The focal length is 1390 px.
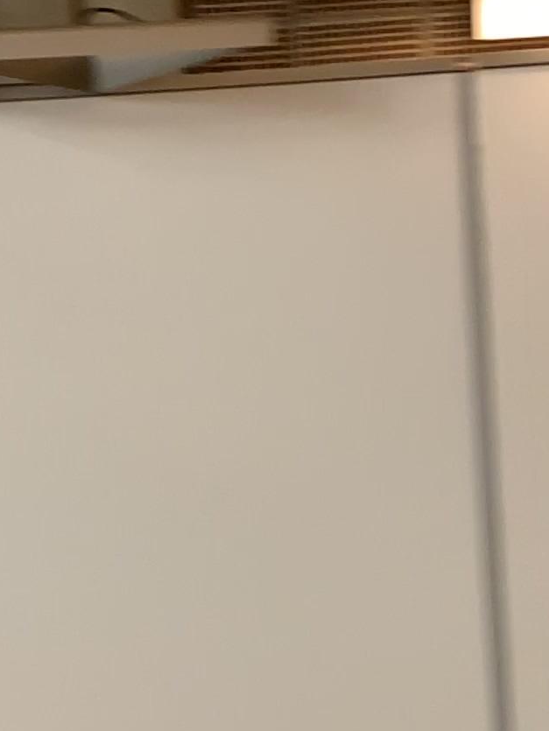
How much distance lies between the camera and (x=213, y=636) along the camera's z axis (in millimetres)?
2474

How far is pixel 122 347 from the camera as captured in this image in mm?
2412

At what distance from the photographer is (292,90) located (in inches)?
95.0

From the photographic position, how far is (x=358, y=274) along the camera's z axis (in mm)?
2457

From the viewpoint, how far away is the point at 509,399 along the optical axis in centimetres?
251

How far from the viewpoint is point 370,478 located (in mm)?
2487

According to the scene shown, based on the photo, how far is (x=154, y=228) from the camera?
240 centimetres

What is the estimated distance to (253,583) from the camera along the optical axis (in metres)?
2.47

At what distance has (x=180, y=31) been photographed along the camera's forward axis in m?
2.15
